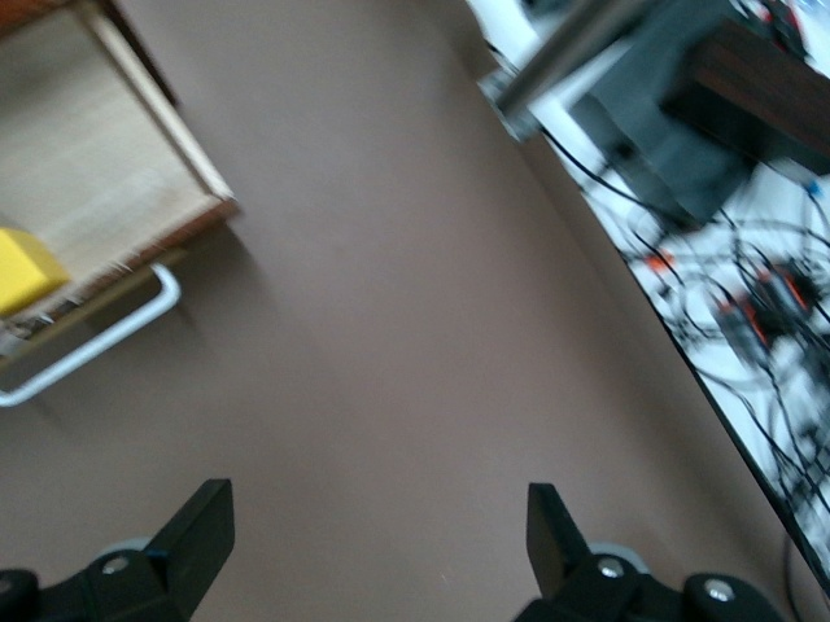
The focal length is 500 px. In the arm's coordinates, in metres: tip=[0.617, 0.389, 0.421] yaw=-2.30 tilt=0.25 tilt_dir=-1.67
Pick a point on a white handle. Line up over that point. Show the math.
White handle: pixel (169, 297)
Spot straight below the gripper: (329, 377)
Gap right in the picture ≈ -0.148 m
Gap up in the picture ≈ 0.086 m
Picture right, in the arm's axes = (cos(yaw), sin(yaw)) = (cos(-2.30), sin(-2.30)) = (-0.666, -0.746)
Picture up, in the arm's axes = (-sin(yaw), cos(yaw)) = (0.746, -0.666)
Move = gap right × picture right + gap up × picture up = -0.148 × (-0.666, -0.746) + 0.086 × (0.746, -0.666) = (0.163, 0.053) m
Goal = tip + move = (0.617, 0.389) + (0.163, 0.053) = (0.780, 0.442) m
Distance to move = √(0.163² + 0.053²) = 0.171 m
Lined up to begin with (within 0.02 m)? 0.171 ≥ 0.02, so no
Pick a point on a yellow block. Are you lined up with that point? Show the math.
Yellow block: pixel (33, 272)
Spot straight below the gripper: (329, 377)
Gap right in the picture ≈ -0.225 m
Gap up in the picture ≈ 0.100 m
Picture right, in the arm's axes = (cos(yaw), sin(yaw)) = (cos(-2.30), sin(-2.30)) = (-0.666, -0.746)
Picture up, in the arm's axes = (-sin(yaw), cos(yaw)) = (0.746, -0.666)
Move = gap right × picture right + gap up × picture up = -0.225 × (-0.666, -0.746) + 0.100 × (0.746, -0.666) = (0.224, 0.101) m
Goal = tip + move = (0.617, 0.389) + (0.224, 0.101) = (0.841, 0.490) m
Distance to move = √(0.224² + 0.101²) = 0.246 m
Lined up (within 0.02 m)? 0.246 ≥ 0.02, so no
